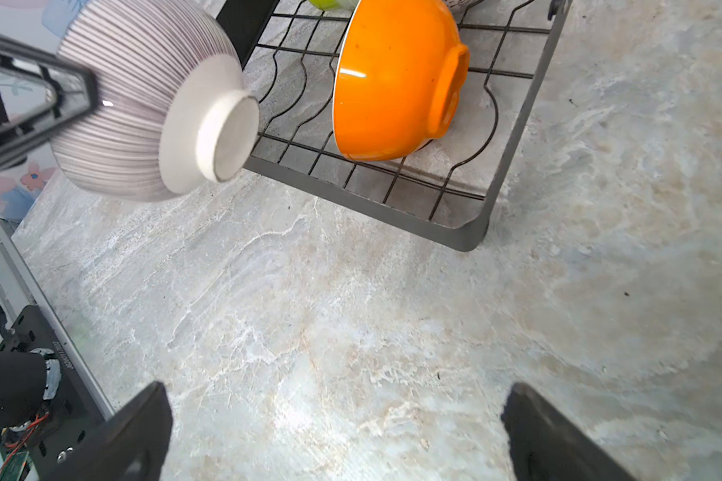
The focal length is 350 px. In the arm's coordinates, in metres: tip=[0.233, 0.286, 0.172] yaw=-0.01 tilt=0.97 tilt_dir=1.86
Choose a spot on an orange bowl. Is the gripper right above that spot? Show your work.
Orange bowl: at (399, 66)
Going straight down, the gripper lands at: (440, 391)
Error right in the image ≈ 0.009 m (measured parallel to the ground, though from here the point appears left of the landing spot)
Error up in the image ≈ 0.160 m
Image right, in the arm's axes = (cos(yaw), sin(yaw)) = (cos(-0.01), sin(-0.01)) = (1.000, -0.010)
Image up, in the arm's axes = (-sin(yaw), cos(yaw)) = (0.010, 1.000)
Move = error right × image right + error up × image up = 0.009 × (1.000, -0.010) + 0.160 × (0.010, 1.000) = (0.011, 0.160) m
New position = tip + move = (0.233, 0.286) + (0.011, 0.160) = (0.244, 0.446) m
Length of the move = √(0.011² + 0.160²) = 0.160 m
Lined up (within 0.02 m)? 0.160 ≥ 0.02, so no
